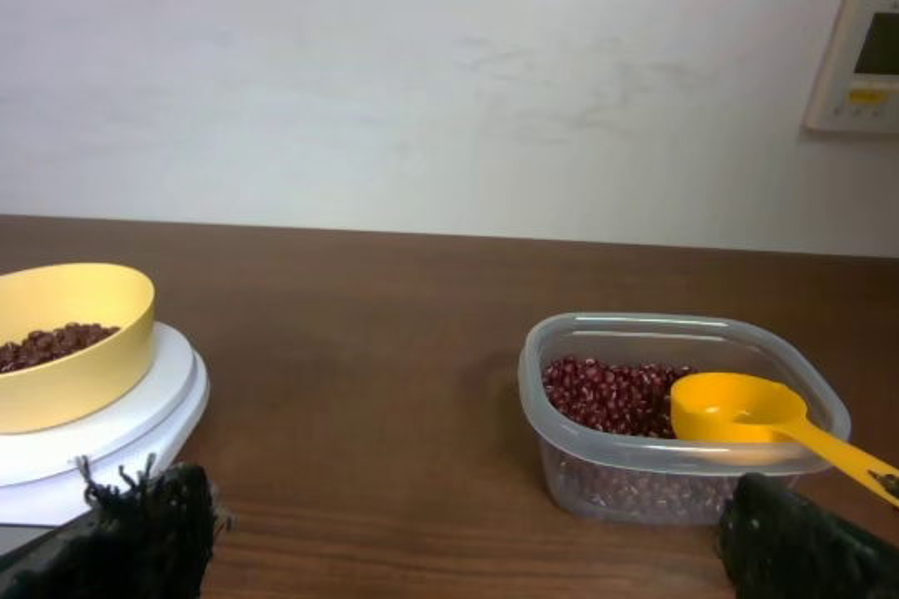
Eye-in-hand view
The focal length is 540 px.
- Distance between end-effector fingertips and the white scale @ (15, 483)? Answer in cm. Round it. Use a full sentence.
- The straight-line distance between the gripper tips and the white scale @ (15, 483) is 29 cm.
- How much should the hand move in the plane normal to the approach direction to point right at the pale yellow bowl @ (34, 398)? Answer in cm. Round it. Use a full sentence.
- Move the gripper 22 cm to the left and 8 cm down.
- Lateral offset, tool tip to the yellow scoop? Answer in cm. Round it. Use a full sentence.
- Relative to the jaws, the side-to-side position of the yellow scoop is 15 cm to the right.
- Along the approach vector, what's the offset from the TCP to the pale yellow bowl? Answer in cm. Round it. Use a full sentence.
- Counting only the direction the gripper points, the pale yellow bowl is ahead of the jaw tips by 14 cm.
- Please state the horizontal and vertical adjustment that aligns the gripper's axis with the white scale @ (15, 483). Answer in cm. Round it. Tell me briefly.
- Go 23 cm to the left and 12 cm down.
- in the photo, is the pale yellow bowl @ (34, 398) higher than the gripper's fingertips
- Yes.
